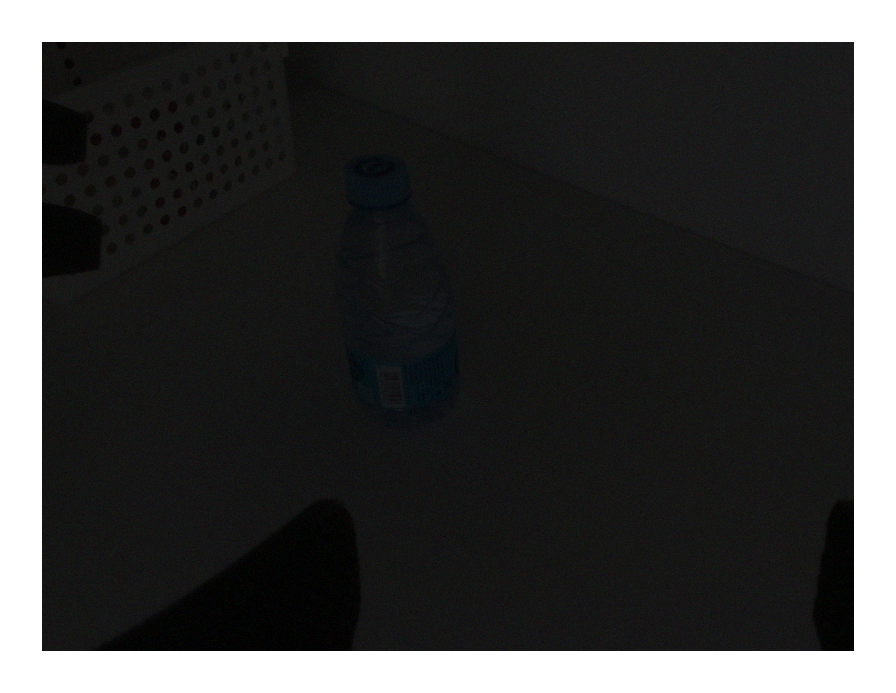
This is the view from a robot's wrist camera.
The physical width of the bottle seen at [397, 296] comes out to 0.063m.
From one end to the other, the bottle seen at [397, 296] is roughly 0.162m.
